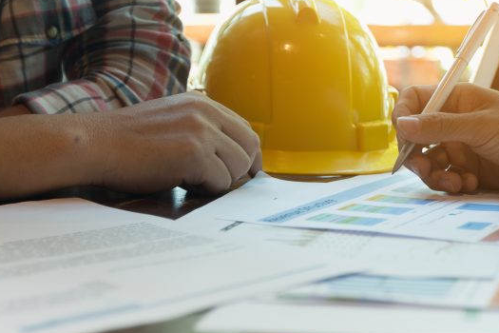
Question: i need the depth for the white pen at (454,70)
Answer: Maybe 0.962 metres.

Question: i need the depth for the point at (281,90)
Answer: Maybe 1.116 metres.

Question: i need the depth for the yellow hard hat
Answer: Maybe 1.113 metres.

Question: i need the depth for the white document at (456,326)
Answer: Maybe 0.630 metres.

